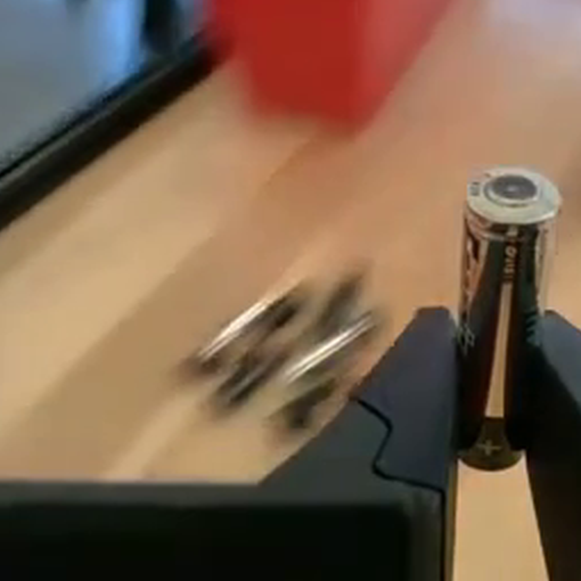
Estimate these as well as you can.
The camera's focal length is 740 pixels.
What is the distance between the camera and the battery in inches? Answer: About 3.4 inches
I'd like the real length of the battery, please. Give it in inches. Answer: About 1.6 inches
